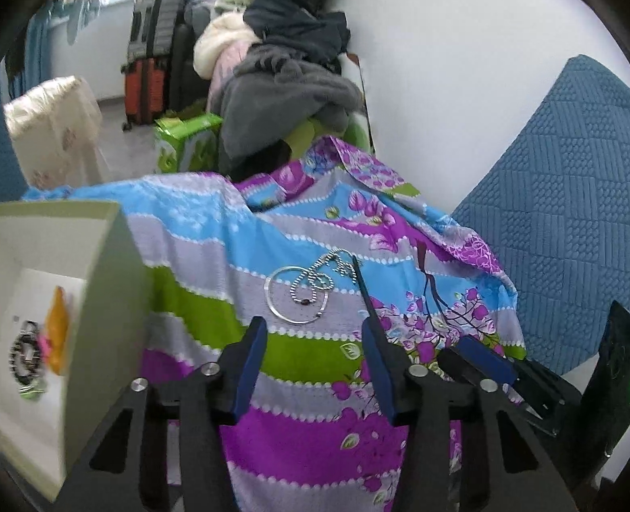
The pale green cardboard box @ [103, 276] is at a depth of 9.6 cm.
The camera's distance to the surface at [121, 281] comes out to 11.9 cm.
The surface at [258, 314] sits 21.8 cm from the camera.
